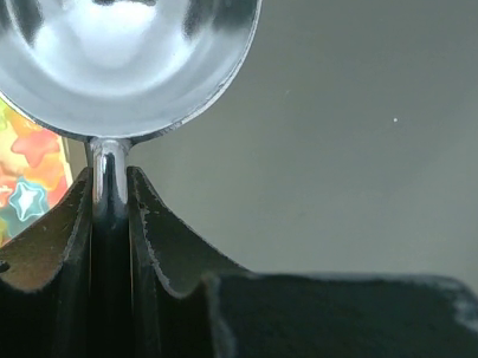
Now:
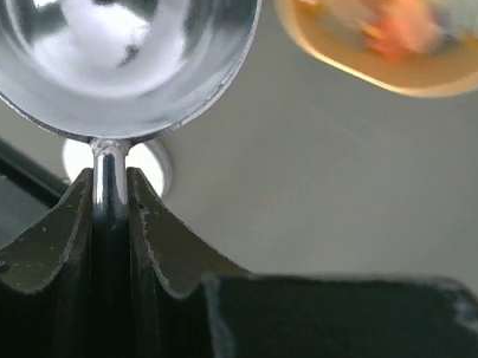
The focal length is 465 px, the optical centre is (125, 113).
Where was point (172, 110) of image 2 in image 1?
moved
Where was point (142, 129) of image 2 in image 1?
moved
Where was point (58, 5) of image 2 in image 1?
moved
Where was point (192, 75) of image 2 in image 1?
moved
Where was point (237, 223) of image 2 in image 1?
out of view
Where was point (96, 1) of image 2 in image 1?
moved
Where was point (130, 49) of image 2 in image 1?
moved
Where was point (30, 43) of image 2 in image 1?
moved
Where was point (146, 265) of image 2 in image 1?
on the gripper
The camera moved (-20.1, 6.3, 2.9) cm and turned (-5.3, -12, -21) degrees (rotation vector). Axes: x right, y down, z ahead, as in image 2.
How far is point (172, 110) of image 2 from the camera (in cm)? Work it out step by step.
Same point in image 1: it moved, so can't triangulate
Depth: about 10.3 cm
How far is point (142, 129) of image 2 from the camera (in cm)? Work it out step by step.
Same point in image 1: it moved, so can't triangulate
Depth: about 10.2 cm
